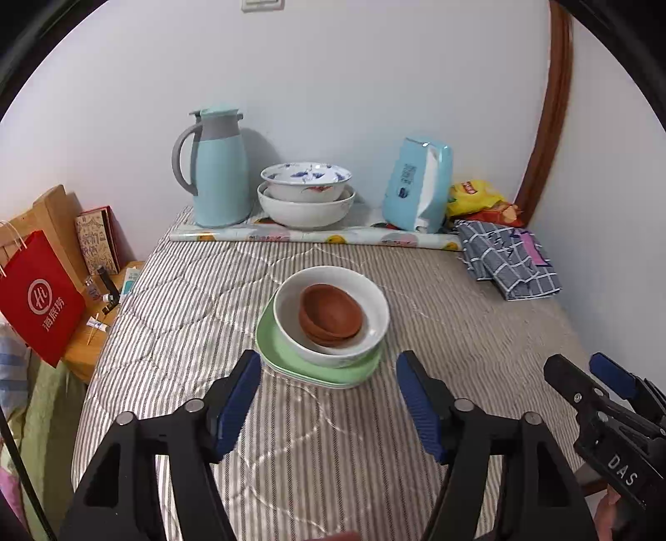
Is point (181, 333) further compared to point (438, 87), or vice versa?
point (438, 87)

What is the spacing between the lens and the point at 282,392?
0.879 ft

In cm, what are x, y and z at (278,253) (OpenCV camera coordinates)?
(-9.0, -6.4, 44.3)

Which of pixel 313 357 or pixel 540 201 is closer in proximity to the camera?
pixel 313 357

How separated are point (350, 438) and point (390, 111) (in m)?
0.62

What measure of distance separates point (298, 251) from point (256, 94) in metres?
0.37

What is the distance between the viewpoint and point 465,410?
7.1 cm

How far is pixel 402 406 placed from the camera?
26.5cm

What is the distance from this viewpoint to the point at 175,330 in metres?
0.31

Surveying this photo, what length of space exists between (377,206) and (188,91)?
54.9 cm

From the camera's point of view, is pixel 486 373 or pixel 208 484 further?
pixel 486 373

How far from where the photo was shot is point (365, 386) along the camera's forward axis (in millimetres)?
282

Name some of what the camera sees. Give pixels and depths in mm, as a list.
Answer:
- brown bowls [331, 314]: 287 mm
- white bowl [376, 310]: 285 mm

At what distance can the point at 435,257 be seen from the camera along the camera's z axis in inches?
19.02

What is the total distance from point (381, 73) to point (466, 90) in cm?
22.6

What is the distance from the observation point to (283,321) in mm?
254

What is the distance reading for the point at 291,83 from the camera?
0.41m

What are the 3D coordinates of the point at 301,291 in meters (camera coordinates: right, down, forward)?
(-0.031, 0.003, 0.285)
